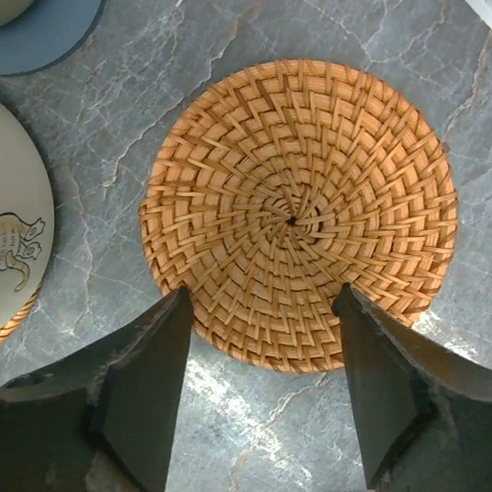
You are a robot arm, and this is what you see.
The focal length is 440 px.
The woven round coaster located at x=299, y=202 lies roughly 3 cm from the fingertips.
